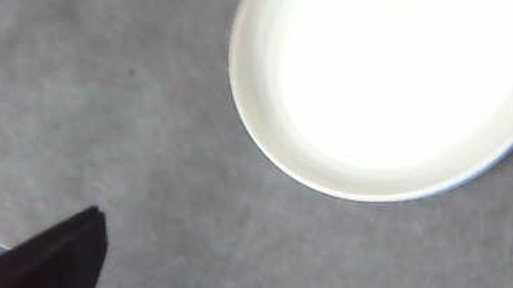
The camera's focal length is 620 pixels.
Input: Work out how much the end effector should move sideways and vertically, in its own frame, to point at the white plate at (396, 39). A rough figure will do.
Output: 0.04 m right, then 0.05 m down
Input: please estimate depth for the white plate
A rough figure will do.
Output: 0.40 m
